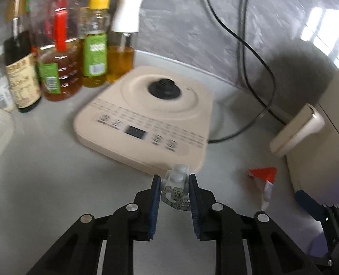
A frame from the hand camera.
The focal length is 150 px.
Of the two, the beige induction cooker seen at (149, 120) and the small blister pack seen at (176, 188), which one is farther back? The beige induction cooker
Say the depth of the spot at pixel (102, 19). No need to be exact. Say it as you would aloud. One hundred seventy-seven millimetres
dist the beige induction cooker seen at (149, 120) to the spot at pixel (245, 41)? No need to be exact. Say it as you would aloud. Two hundred thirty-nine millimetres
